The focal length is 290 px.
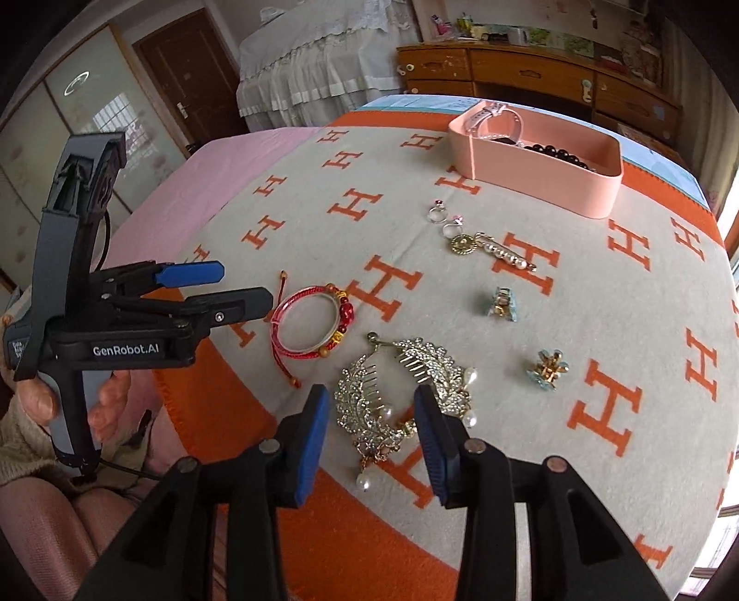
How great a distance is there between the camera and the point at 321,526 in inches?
4.94

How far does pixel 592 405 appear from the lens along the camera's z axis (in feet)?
0.386

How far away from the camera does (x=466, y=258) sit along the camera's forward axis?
194 millimetres

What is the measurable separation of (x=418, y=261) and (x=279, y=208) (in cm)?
19.8

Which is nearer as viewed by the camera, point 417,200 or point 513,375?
point 513,375

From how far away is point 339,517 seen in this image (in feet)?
0.417

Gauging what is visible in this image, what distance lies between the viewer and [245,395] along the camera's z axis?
0.604 feet

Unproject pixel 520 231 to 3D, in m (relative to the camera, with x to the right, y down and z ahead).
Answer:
(0.119, -0.069, 0.194)

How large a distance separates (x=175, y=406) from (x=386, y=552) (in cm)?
20.2

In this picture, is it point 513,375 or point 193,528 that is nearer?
point 193,528

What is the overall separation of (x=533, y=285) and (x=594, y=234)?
0.293 feet

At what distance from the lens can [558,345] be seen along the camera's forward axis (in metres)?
0.142

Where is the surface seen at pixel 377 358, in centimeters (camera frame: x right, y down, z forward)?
(0.4, 2.4, 17.2)

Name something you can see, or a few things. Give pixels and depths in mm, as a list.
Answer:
- crystal hair comb (401, 393): 157 mm

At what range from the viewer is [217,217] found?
35.6 cm

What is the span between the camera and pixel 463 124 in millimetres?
241

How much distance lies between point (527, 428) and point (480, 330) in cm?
6.6

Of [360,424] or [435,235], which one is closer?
[360,424]
